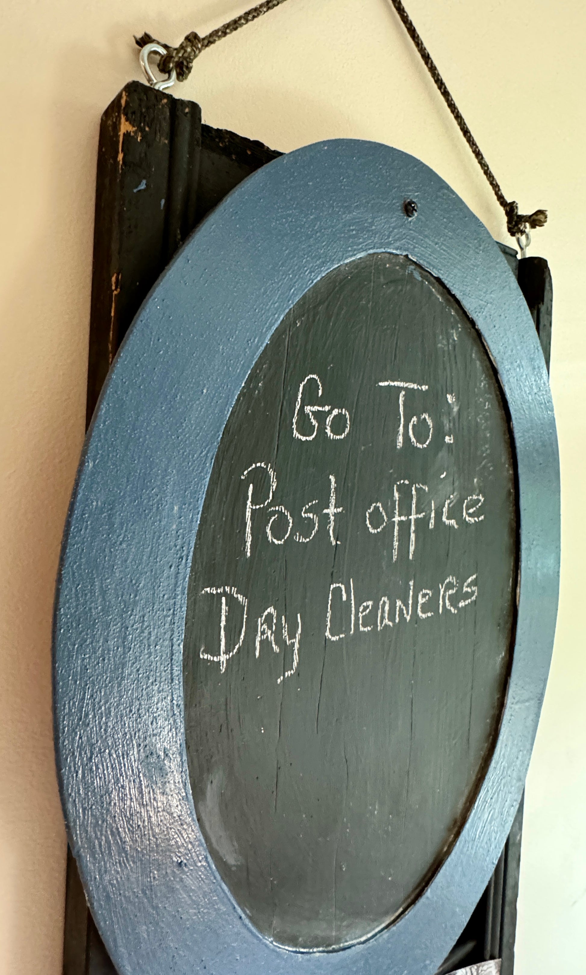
Side to side, the width of the rope knot at (176, 54) is about 2.4 cm.
From the lens, the oval chalkboard is about 48.5 cm away.
From one end to the other, the oval chalkboard is roughly 36.7 cm.
